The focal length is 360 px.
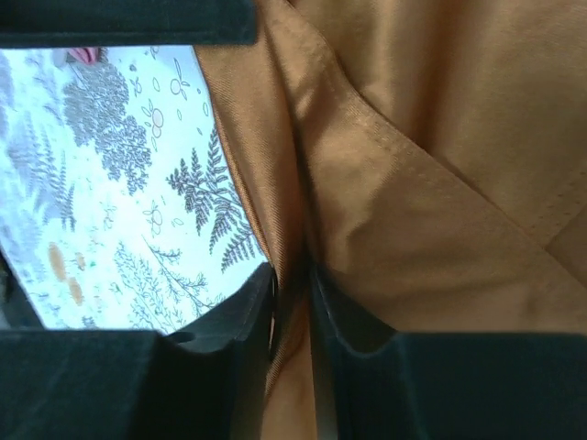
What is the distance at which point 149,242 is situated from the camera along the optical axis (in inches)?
9.26

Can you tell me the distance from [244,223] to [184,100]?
7.3 cm

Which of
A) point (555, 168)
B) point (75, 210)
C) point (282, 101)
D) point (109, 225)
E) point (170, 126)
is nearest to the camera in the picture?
point (555, 168)

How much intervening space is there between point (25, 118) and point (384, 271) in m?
0.359

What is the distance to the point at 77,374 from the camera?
3.1 centimetres

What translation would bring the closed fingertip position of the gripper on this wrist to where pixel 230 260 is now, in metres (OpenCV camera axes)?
(-0.032, 0.000, 0.041)

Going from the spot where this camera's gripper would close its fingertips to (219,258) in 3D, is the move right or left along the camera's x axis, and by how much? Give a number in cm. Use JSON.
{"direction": "left", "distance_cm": 3.9}

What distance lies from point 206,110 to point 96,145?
0.122 m

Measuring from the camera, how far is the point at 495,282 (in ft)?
0.362

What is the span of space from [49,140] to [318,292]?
0.999 feet

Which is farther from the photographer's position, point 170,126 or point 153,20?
point 170,126

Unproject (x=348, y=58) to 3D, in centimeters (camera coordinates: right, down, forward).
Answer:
(1.8, -5.6, 12.1)

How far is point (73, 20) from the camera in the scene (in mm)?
95

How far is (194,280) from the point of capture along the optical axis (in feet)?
0.698

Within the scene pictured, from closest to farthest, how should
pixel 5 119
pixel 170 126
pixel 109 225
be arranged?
pixel 170 126 < pixel 109 225 < pixel 5 119

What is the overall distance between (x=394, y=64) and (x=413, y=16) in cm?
1.4

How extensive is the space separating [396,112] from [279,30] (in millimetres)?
51

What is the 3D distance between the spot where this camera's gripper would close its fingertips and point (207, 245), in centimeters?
6.8

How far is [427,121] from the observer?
0.114m

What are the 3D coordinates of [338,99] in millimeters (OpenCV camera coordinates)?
(16, -43, 125)

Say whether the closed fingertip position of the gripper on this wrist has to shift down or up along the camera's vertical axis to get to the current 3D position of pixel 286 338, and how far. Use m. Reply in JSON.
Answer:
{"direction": "down", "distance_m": 0.028}

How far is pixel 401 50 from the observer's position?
11.0 cm

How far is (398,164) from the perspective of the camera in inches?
4.61

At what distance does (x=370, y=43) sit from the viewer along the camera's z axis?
11.5 cm

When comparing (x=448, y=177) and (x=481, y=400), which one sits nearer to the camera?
(x=481, y=400)

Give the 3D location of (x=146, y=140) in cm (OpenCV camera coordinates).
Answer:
(-8.9, -5.0, 21.6)

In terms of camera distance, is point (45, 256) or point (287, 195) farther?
point (45, 256)
